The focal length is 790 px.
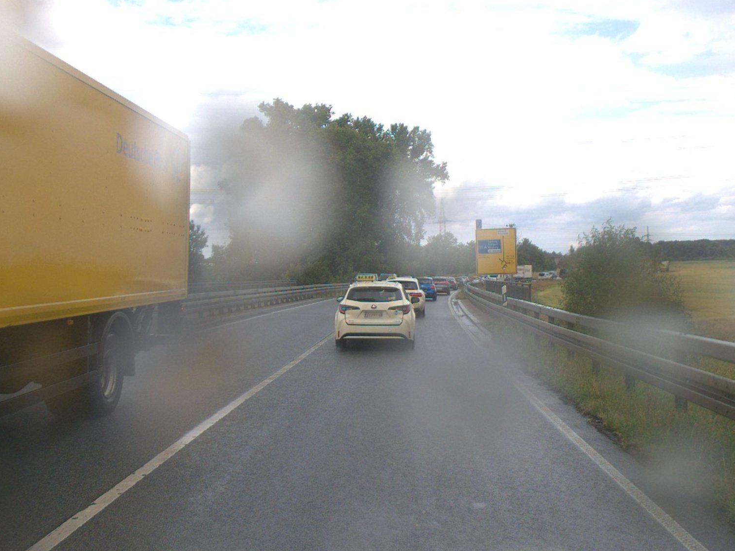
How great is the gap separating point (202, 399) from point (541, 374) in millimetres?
5569

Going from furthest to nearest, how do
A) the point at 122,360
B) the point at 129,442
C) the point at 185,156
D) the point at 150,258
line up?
the point at 185,156
the point at 150,258
the point at 122,360
the point at 129,442

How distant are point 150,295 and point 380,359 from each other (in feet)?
21.4

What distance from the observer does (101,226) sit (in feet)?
26.6

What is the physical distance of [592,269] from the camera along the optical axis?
2013 centimetres

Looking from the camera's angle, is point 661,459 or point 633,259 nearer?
point 661,459

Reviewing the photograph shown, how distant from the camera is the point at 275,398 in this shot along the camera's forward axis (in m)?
9.90

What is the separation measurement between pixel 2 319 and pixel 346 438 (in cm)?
324

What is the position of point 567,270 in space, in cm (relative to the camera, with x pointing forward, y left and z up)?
(2204, -562, 14)

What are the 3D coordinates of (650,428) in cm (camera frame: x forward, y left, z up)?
(753, -273, -141)

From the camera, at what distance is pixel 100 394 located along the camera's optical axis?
9294mm

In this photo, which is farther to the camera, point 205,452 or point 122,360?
point 122,360

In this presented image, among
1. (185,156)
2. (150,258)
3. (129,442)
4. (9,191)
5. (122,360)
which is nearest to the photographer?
(9,191)

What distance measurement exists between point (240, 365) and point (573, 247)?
9.91 m

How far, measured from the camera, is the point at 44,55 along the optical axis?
670cm

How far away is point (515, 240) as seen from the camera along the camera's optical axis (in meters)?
79.4

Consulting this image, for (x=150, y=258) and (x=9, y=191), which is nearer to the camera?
(x=9, y=191)

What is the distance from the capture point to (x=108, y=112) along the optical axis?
26.9ft

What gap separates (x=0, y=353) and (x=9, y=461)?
86cm

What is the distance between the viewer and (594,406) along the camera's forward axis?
9307 mm

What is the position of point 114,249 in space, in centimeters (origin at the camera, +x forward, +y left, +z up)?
(849, 268, 26)

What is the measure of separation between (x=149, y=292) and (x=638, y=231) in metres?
14.5

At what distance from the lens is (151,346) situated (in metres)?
9.91
